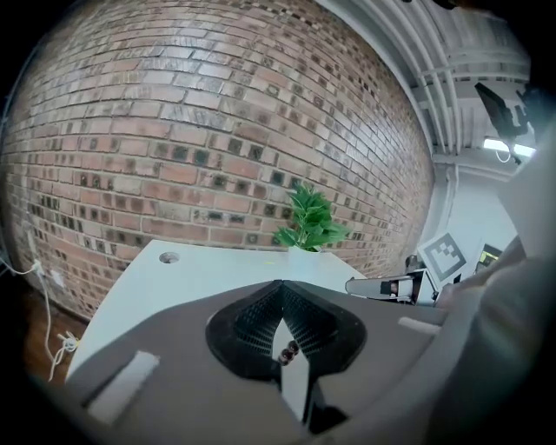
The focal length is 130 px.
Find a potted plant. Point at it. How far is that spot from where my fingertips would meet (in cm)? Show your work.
Where the fingertips would meet: at (289, 280), depth ≈ 11.0 cm
Potted plant: at (314, 229), depth ≈ 38.8 cm
Forward = object depth - fingertip depth = 38.8 - 11.0 = 27.8 cm
Right of the fingertips ≈ 9.5 cm
Down from the fingertips ≈ -2.3 cm
Straight-line distance = sqrt(forward^2 + right^2 + down^2) = sqrt(27.8^2 + 9.5^2 + (-2.3)^2) = 29.5 cm
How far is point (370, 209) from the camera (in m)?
0.75
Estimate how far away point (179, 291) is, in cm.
21.7
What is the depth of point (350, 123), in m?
0.51
